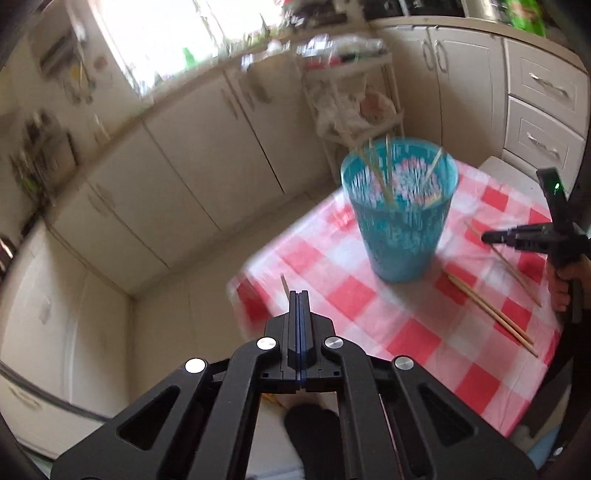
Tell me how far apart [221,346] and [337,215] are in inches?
28.02

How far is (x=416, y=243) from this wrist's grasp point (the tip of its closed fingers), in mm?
150

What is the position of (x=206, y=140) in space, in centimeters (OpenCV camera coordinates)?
(-36.0, -40.8, 81.8)

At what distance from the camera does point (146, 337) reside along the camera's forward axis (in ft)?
3.099

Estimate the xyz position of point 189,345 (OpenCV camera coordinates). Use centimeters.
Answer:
(-46.0, 46.4, 84.7)

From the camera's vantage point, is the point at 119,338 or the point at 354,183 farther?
the point at 119,338

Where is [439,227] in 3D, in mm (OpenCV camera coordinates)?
(146, -13, 197)

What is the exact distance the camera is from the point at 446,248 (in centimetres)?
29.6

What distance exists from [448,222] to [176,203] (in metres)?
1.014

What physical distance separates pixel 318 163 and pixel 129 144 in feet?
2.909

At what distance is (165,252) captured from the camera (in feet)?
3.465

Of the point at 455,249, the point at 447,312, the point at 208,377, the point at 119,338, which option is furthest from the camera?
the point at 119,338

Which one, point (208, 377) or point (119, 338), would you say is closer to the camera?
point (208, 377)

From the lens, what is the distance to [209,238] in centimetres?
112.4

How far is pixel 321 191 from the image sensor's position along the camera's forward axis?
1173 millimetres

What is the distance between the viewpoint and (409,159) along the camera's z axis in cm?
24.3

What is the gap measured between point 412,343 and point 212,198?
978 millimetres

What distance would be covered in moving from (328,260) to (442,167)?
22.2 cm

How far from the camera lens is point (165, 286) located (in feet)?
3.725

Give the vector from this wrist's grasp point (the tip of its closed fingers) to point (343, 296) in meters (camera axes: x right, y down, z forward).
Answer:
(0.071, 0.046, 0.182)

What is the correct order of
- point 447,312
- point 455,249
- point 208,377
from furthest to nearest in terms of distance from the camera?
point 455,249
point 447,312
point 208,377

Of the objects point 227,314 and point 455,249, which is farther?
point 227,314

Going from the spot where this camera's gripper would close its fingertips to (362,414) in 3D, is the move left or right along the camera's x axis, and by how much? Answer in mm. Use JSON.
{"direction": "right", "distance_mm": 18}

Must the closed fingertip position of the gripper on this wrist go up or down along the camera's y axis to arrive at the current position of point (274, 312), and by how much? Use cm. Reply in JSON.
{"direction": "down", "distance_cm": 7.6}

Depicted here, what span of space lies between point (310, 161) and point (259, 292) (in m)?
0.859

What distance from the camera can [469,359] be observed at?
0.185 m

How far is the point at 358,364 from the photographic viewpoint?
0.066 meters
